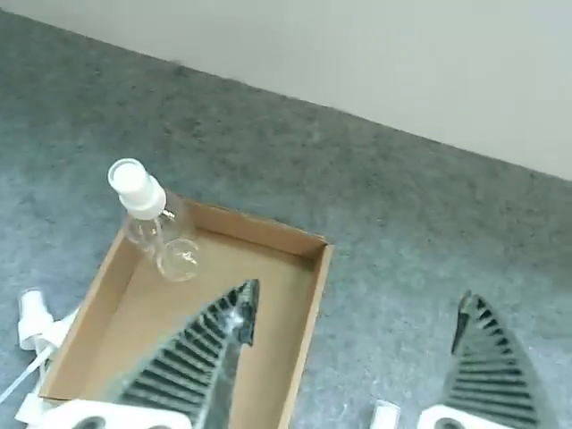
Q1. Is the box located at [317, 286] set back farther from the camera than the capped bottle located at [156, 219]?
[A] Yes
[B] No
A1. A

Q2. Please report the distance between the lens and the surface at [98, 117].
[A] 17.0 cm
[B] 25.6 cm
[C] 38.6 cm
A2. C

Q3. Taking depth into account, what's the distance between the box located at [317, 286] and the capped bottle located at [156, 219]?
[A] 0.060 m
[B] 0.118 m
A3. B

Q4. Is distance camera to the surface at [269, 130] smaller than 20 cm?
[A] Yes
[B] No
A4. B

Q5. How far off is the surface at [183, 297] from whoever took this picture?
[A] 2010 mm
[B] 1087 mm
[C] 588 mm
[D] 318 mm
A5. D

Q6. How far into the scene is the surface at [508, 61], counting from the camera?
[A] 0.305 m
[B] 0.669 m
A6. A

